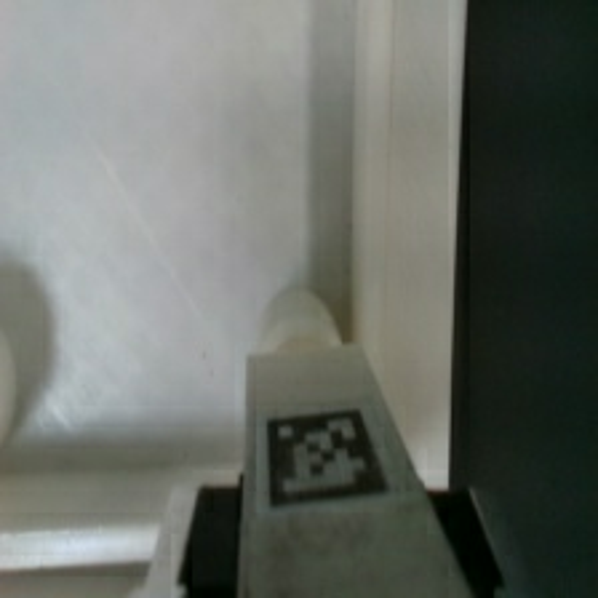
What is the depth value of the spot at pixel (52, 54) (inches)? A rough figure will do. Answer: 5 in
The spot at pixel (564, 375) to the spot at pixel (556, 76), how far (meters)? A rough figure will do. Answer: 0.06 m
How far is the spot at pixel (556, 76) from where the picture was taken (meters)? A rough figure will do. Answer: 0.15 m
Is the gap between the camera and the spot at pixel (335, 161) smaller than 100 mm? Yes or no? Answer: no
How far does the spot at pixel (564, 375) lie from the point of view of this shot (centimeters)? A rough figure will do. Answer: 16 cm
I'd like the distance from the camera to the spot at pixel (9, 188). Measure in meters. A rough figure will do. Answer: 0.14 m
